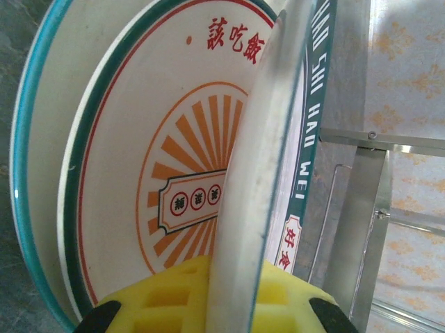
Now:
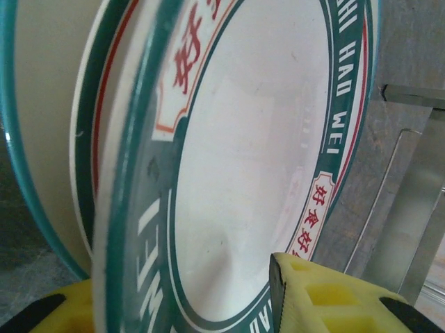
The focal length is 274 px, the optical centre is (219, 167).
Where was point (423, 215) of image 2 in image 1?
[362, 238]
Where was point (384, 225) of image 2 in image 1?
[332, 250]
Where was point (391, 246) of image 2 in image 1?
[340, 269]
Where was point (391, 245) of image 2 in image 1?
[340, 268]
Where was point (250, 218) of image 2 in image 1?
hidden
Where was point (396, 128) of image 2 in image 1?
[332, 163]
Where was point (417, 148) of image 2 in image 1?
[350, 179]
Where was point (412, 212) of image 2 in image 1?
[353, 236]
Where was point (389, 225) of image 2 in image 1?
[336, 249]
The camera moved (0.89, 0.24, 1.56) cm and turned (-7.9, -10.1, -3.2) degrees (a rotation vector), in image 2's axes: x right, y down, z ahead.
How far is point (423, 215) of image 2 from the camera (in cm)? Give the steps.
Match in image 1: (362, 238)
Lens distortion: small
With the camera's turn undone = (362, 238) rotated by (7.9, 10.1, 3.2) degrees = (421, 214)
Shift in x = 421 − 423 = -2 px, too small to triangulate
Estimated depth ≈ 23.6 cm
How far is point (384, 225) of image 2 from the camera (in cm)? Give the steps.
Match in image 1: (332, 250)
Lens distortion: small
With the camera's turn undone = (332, 250) rotated by (7.9, 10.1, 3.2) degrees = (384, 224)
Shift in y = 224 − 225 = -1 px, too small to triangulate
Estimated depth ≈ 25.5 cm
